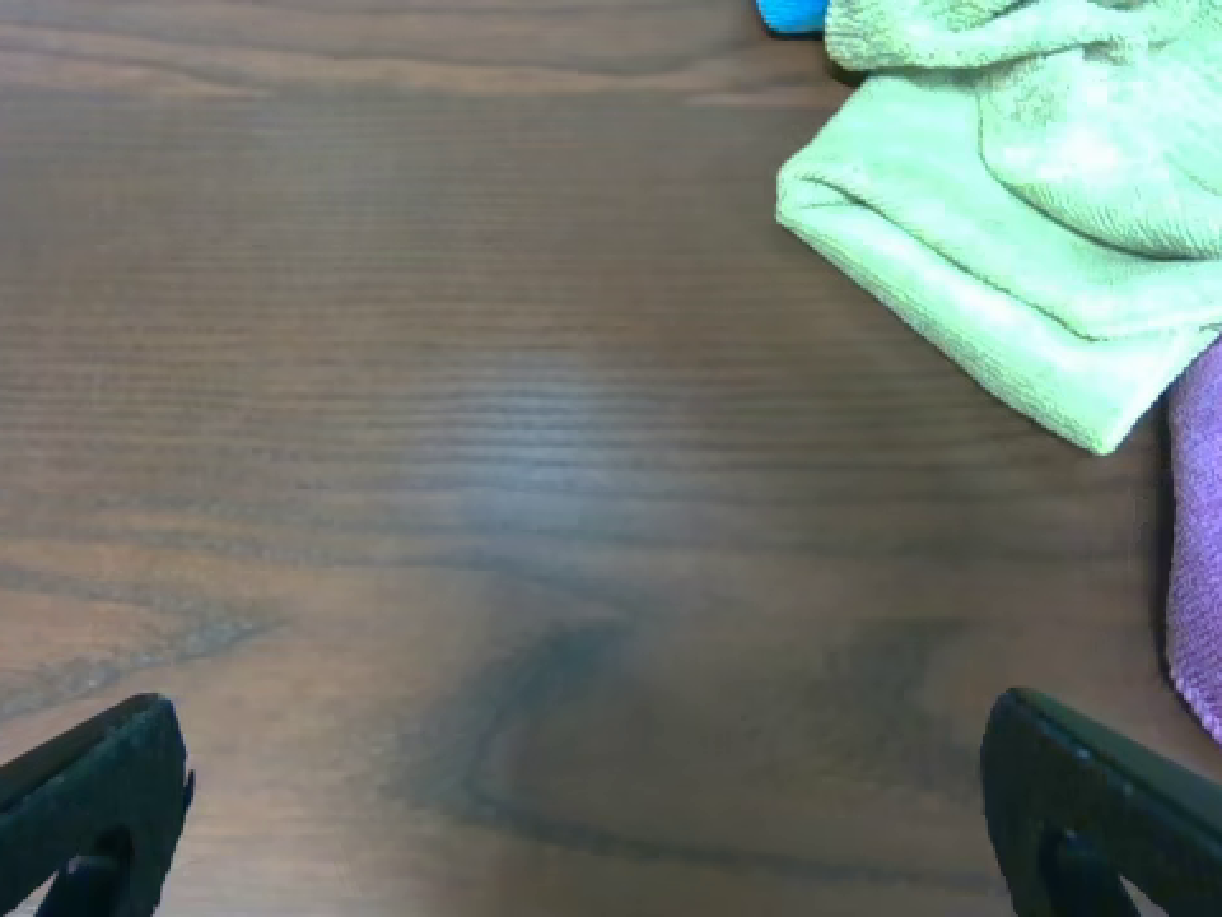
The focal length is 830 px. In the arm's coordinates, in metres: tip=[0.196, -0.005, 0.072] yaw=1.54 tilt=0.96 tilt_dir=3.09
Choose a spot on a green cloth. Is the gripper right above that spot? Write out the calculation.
Green cloth: pixel (1090, 179)
Spot straight below the gripper: (558, 837)
Offset right in the picture: about 0.151 m
Offset up in the picture: about 0.172 m
Picture right, in the arm's axes = (cos(yaw), sin(yaw)) = (cos(1.54), sin(1.54)) = (0.031, 1.000)
Picture up, in the arm's axes = (-sin(yaw), cos(yaw)) = (-1.000, 0.031)
Move = offset right * picture right + offset up * picture up = 0.151 * (0.031, 1.000) + 0.172 * (-1.000, 0.031) = (-0.167, 0.156) m
Target = tip + move = (0.196, -0.005) + (-0.167, 0.156) = (0.029, 0.151) m
Distance to move = sqrt((-0.167)^2 + 0.156^2) = 0.229 m
Lined up (within 0.02 m)? 0.229 >= 0.02, so no
